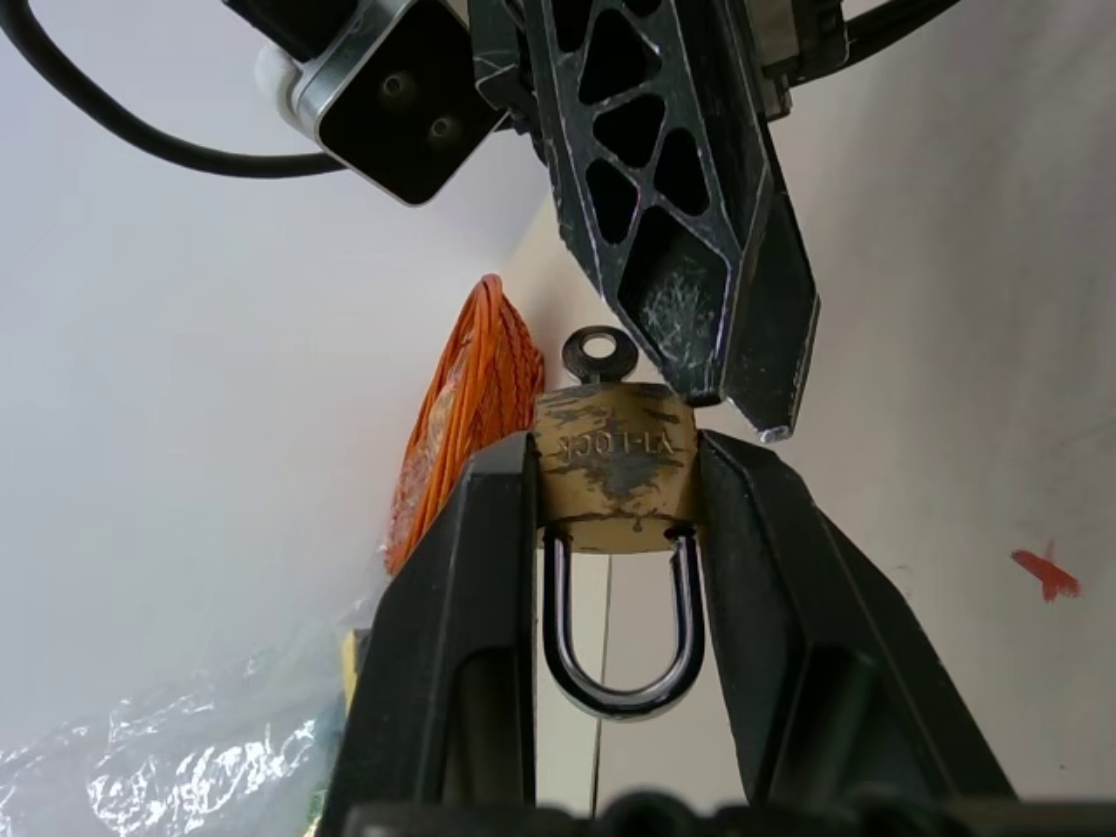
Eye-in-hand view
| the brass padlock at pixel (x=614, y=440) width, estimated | 23 millimetres. |
